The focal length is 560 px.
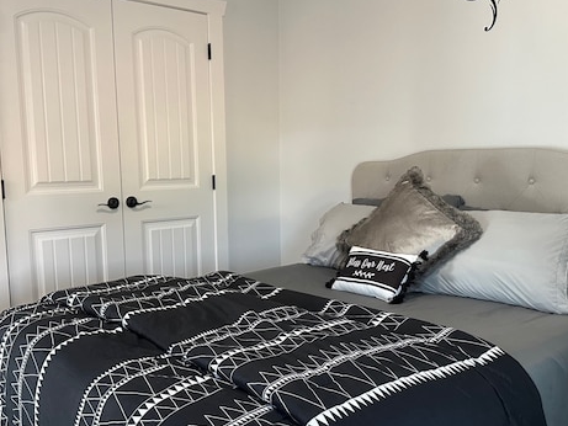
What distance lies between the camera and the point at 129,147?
3227 mm

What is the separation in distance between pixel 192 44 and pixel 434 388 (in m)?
2.76

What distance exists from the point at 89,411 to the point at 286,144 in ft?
9.28

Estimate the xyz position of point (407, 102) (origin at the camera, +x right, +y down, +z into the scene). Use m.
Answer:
(0.68, -0.61, 3.12)

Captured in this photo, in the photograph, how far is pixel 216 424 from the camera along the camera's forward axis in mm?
1107

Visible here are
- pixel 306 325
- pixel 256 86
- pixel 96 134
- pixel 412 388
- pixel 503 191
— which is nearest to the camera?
pixel 412 388

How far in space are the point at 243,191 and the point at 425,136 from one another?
1318 millimetres

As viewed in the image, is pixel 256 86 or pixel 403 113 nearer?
pixel 403 113

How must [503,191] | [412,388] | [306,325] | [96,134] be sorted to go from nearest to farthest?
[412,388] → [306,325] → [503,191] → [96,134]

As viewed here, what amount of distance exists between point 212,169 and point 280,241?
78cm

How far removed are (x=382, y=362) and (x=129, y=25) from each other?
256 cm

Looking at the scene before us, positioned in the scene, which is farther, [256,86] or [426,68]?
[256,86]

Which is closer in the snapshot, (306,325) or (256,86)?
(306,325)

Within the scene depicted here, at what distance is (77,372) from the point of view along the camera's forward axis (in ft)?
4.75

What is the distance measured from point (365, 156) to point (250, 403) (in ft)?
7.85

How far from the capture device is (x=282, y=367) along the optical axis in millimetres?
1316

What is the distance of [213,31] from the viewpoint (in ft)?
11.6

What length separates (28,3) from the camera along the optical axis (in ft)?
9.24

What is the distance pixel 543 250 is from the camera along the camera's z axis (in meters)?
2.02

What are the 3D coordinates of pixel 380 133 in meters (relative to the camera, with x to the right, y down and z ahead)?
(0.56, -0.46, 3.29)

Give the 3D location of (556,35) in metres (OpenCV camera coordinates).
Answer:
(1.19, -0.78, 2.50)

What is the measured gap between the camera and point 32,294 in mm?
2911

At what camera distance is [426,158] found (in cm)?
295
